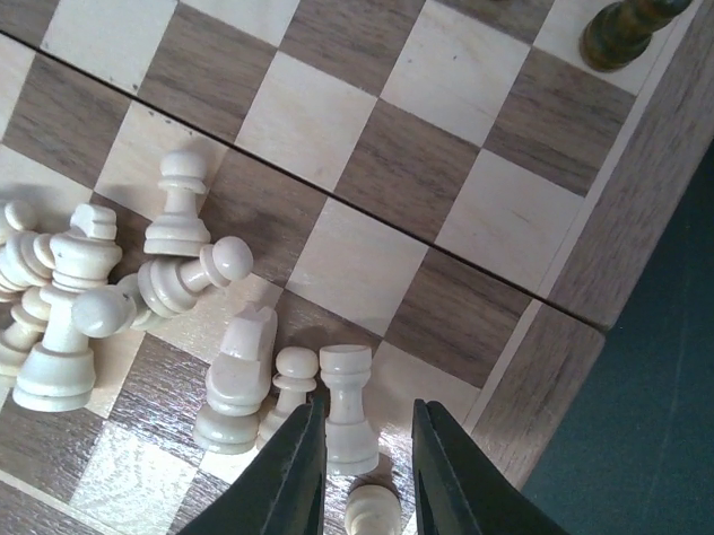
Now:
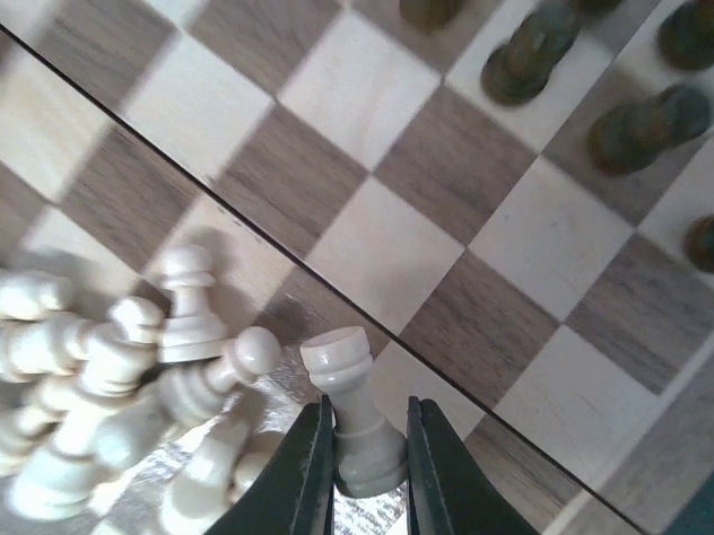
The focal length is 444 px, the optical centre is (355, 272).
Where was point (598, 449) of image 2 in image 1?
[539, 259]
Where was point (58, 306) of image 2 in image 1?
[19, 225]
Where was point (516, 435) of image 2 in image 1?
[461, 261]
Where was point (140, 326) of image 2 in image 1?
[94, 222]
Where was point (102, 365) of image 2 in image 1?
[68, 262]
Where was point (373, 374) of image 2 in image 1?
[318, 232]
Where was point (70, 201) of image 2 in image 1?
[14, 136]
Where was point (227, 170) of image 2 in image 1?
[148, 75]
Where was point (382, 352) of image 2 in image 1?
[322, 212]
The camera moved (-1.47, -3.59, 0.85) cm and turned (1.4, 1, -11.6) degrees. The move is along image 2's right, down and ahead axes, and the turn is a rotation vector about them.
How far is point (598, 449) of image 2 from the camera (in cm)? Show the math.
Match in image 1: (539, 259)
Lens distortion: small
With the camera's turn undone = (539, 259) rotated by (-1.4, -1, 11.6) degrees = (528, 306)
Parallax in y = 306 - 449 = -143 px
Pixels from centre = 306 - 272 = 34 px
Depth = (focal length * move down - pixels from centre * move ahead) / parallax = (444 * (-3.59) - 34 * 0.85) / (-143) = (-1593.96 - 28.9) / (-143) = -1622.86 / (-143) = 11.3 cm
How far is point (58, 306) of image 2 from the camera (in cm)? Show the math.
Match in image 1: (19, 225)
Lens distortion: small
With the camera's turn undone = (19, 225) rotated by (-1.4, -1, 11.6) degrees = (24, 167)
Parallax in y = 167 - 306 = -139 px
Pixels from centre = 167 - 272 = -105 px
Depth = (focal length * move down - pixels from centre * move ahead) / parallax = (444 * (-3.59) - (-105) * 0.85) / (-139) = (-1593.96 - (-89.25)) / (-139) = -1504.71 / (-139) = 10.8 cm
